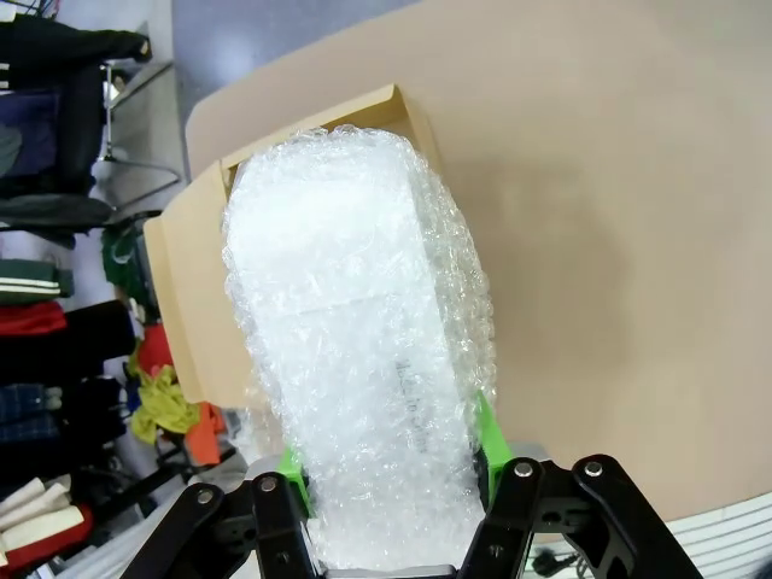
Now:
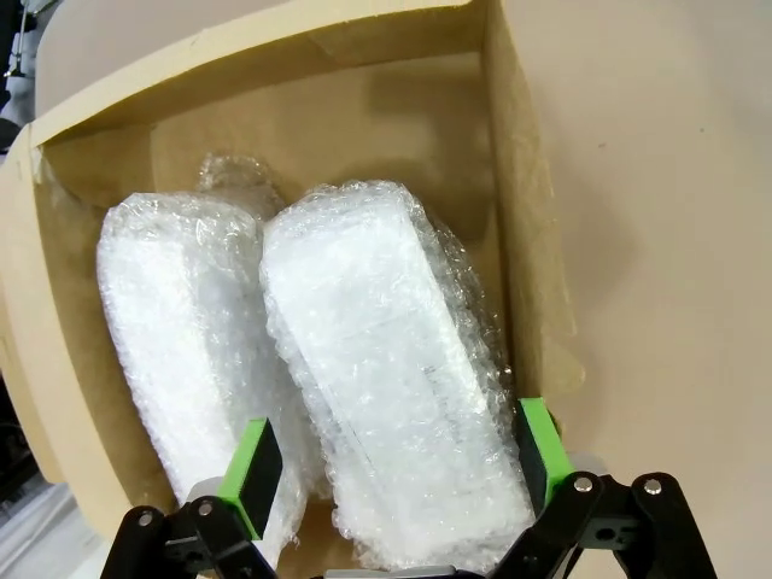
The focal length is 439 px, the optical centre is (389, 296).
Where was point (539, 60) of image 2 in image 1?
[450, 110]
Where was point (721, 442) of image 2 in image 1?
[616, 299]
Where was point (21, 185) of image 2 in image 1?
[213, 190]
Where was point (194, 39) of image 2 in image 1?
[301, 122]
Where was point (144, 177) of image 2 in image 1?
hidden
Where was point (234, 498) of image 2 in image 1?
on the gripper
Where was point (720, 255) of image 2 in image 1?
[568, 181]
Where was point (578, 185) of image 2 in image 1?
[477, 164]
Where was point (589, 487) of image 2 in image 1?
on the gripper
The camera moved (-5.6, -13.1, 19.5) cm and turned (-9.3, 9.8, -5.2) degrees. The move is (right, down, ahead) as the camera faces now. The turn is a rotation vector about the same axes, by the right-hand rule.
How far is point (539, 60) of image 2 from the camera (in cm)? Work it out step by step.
In image 1: (450, 110)
Lens distortion: too large to triangulate
Estimated depth ≈ 17.0 cm
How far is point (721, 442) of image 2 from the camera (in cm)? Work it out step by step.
In image 1: (616, 299)
Lens distortion: too large to triangulate
Estimated depth ≈ 20.0 cm
